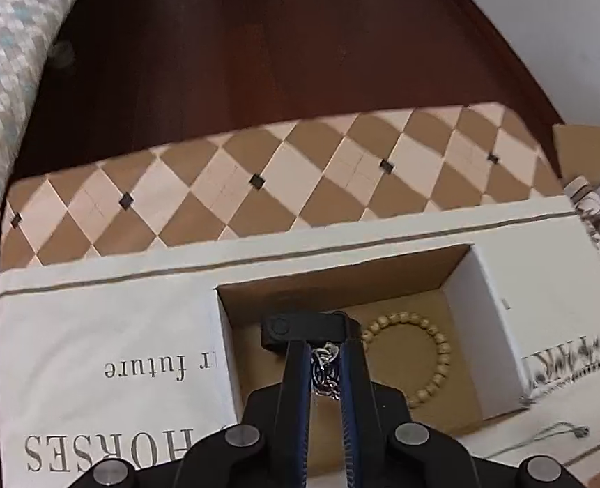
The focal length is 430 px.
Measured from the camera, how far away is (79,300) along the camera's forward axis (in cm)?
31.8

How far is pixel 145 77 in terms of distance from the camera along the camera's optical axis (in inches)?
42.85

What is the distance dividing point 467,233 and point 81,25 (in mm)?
1482

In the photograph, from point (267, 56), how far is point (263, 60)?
2.0 cm

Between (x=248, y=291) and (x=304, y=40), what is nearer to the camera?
(x=248, y=291)

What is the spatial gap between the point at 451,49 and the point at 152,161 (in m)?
1.178

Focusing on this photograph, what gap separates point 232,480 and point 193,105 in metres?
1.079

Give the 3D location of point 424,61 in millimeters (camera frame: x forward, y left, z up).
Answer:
(1171, -370, 552)

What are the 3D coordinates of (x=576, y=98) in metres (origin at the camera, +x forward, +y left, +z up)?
(0.899, -0.717, 0.380)

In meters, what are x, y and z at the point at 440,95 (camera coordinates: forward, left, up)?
(1.102, -0.389, 0.415)

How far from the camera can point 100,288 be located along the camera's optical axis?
32.3 centimetres

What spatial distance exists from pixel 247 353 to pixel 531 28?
48.26 inches

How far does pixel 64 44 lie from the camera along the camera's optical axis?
1.103 m

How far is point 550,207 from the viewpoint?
38.1 cm

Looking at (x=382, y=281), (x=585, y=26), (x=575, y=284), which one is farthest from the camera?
(x=585, y=26)

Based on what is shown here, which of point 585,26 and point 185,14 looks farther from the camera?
point 185,14

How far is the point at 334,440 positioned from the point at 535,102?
46.15 inches

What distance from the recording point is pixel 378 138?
40.8cm

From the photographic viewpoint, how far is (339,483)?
0.263 m

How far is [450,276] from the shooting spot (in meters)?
0.315

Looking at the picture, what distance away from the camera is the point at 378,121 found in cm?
42.0

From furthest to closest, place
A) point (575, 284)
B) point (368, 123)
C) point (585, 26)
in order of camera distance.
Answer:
point (585, 26) → point (368, 123) → point (575, 284)

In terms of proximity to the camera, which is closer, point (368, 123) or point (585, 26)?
point (368, 123)
